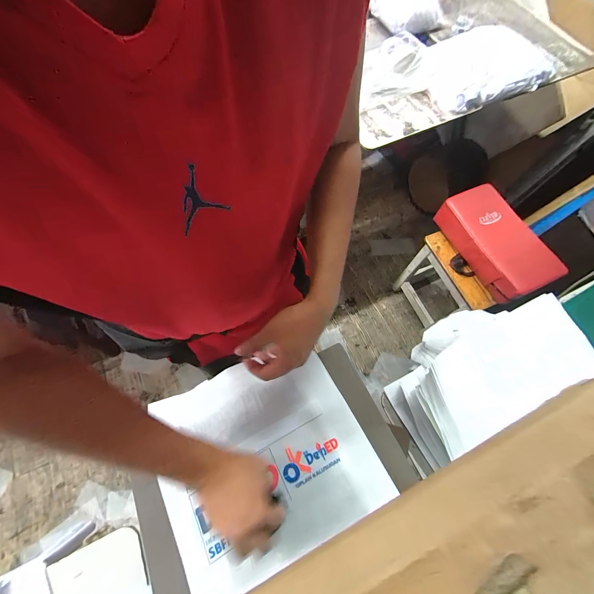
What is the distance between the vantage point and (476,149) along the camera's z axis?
4.393ft

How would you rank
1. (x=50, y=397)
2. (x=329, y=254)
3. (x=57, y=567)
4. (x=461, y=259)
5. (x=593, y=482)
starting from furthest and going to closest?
(x=461, y=259), (x=57, y=567), (x=329, y=254), (x=50, y=397), (x=593, y=482)

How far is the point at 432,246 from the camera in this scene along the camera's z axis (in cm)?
101.9

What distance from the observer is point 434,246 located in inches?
40.13

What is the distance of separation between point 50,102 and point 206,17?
0.086m

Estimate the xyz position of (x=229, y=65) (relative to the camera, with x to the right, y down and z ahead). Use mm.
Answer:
(-39, -135, 158)

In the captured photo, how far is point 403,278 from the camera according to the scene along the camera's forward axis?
127.7cm

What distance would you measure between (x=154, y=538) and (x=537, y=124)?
1684mm

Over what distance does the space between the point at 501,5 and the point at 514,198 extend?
77.0cm

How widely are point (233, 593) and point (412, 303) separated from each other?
1.214 metres

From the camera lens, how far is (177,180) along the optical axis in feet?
0.634

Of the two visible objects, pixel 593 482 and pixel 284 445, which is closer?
pixel 593 482

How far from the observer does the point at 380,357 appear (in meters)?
1.334

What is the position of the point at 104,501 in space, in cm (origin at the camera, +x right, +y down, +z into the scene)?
(-81.9, 87.1, 115.7)

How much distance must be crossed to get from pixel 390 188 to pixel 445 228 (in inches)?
31.45

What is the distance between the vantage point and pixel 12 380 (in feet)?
0.777

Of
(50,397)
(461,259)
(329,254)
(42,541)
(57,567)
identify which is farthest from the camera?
(42,541)

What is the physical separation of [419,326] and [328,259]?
1.164 metres

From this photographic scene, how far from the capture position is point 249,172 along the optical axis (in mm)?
208

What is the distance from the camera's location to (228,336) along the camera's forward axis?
521 millimetres

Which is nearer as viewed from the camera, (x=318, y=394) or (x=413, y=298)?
(x=318, y=394)

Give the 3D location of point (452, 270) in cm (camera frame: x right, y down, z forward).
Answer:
(55.9, -9.5, 97.5)

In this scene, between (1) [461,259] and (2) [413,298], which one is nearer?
(1) [461,259]
